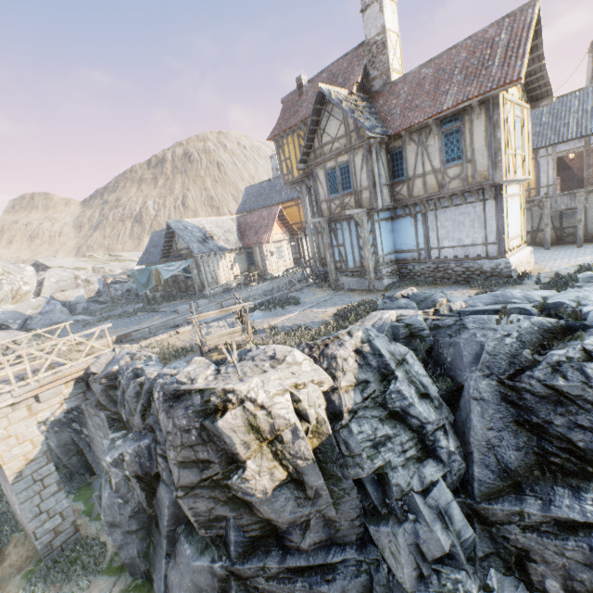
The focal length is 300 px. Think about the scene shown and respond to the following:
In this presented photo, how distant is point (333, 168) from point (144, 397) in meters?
13.2

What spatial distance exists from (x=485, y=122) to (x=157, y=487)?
16.5 m

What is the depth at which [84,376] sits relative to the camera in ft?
36.6

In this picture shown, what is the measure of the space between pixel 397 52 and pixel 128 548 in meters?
24.0

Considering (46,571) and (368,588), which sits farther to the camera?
(46,571)

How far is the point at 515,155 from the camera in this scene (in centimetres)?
1182

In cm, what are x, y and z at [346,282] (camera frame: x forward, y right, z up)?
(1675, 285, 81)

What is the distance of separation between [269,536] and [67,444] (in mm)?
11860

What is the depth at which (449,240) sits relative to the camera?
44.4 ft

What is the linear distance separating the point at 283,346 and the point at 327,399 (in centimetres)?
172

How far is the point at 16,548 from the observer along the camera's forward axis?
1113cm

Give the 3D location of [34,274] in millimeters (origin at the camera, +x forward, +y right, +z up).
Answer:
(27750, -24498, 2038)

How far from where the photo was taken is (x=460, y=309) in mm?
9656

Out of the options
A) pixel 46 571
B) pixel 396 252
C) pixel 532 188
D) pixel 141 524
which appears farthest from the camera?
pixel 532 188

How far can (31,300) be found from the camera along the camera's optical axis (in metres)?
24.6

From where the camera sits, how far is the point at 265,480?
6.94 meters

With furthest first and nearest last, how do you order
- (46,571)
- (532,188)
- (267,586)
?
1. (532,188)
2. (46,571)
3. (267,586)

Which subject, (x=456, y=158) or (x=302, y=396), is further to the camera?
(x=456, y=158)

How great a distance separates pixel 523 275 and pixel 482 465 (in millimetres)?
8794

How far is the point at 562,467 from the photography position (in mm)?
6945

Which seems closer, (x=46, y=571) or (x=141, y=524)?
(x=141, y=524)

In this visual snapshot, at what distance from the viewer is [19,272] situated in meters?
26.9

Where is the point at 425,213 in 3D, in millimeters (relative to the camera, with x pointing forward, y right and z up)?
(14000, 6103, 3916)
